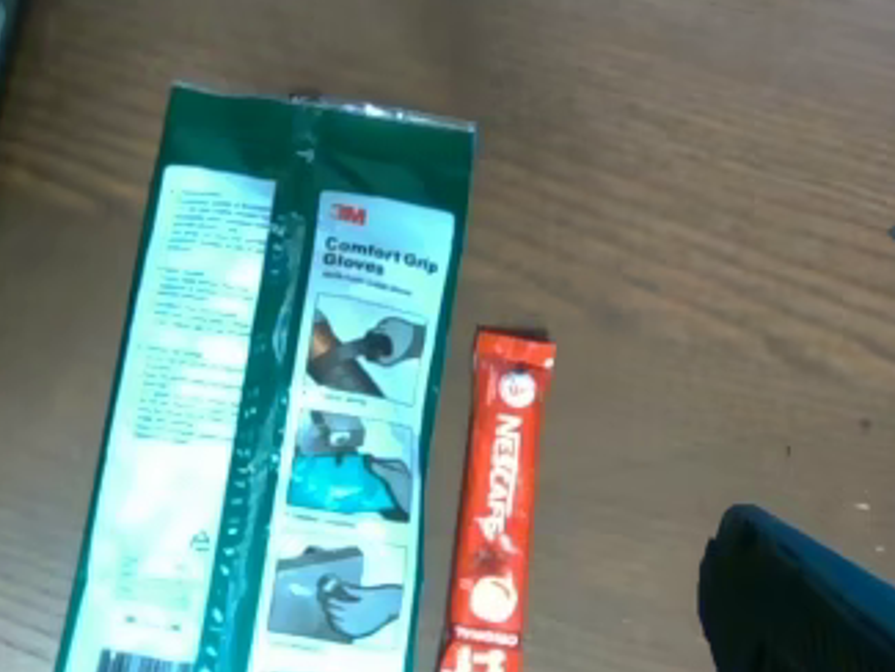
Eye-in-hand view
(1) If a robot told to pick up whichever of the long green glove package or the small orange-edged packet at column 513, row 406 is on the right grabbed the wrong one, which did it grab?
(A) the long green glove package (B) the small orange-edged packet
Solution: (A) the long green glove package
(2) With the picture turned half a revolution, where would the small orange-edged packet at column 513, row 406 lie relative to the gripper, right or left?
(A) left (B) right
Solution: (A) left
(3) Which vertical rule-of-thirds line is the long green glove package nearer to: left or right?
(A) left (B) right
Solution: (A) left
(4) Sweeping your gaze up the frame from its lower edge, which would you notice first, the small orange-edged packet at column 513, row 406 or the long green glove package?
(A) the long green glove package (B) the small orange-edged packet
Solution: (A) the long green glove package
